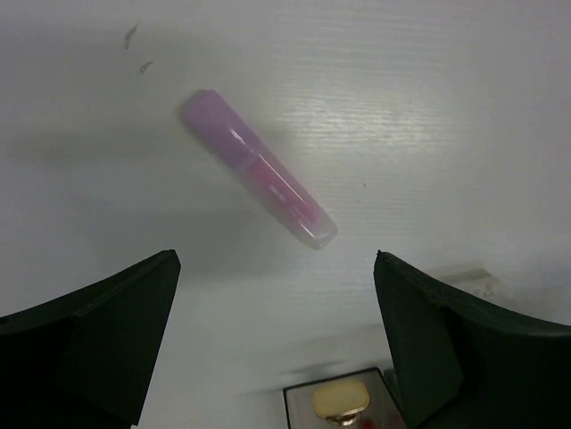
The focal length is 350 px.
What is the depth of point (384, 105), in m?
0.220
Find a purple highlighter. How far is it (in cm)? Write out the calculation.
Position in the image: (209, 116)
Edges: (191, 98), (328, 241)
Size in the image = sqrt((328 - 191)^2 + (241 - 98)^2) = 198 px
True size: about 12.6 cm
Depth = focal length * true size / size in the image = 350 * 12.6 / 198 = 22.3 cm
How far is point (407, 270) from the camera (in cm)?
11.5
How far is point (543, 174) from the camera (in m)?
0.250
